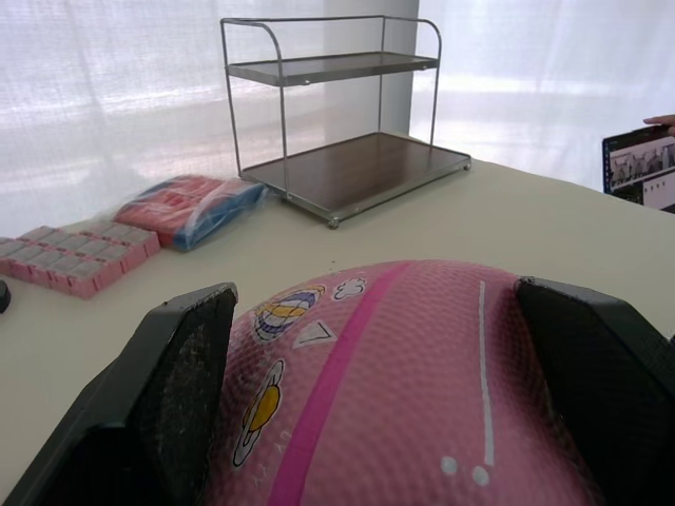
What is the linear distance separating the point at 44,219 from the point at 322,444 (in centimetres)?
68.9

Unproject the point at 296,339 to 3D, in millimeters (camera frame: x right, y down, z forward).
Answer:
(-9, 19, 90)

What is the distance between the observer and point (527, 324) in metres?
0.095

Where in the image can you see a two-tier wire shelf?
(338,115)

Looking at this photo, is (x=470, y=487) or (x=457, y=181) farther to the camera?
(x=457, y=181)

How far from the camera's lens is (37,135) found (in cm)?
55.6

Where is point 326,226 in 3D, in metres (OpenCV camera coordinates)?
(-0.016, -0.034, 0.515)

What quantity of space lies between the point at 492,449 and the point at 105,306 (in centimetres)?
39.8

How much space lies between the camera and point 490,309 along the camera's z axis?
3.75 inches

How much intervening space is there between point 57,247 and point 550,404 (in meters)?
0.513

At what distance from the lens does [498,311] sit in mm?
96

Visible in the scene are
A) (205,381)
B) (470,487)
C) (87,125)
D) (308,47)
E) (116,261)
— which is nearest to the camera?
(470,487)

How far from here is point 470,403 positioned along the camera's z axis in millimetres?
71

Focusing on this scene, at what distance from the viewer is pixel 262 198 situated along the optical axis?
55.0cm

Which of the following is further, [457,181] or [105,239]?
[457,181]

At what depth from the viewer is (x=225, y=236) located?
1.634ft

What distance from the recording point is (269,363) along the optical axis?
0.088 metres

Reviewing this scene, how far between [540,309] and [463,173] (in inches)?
24.97
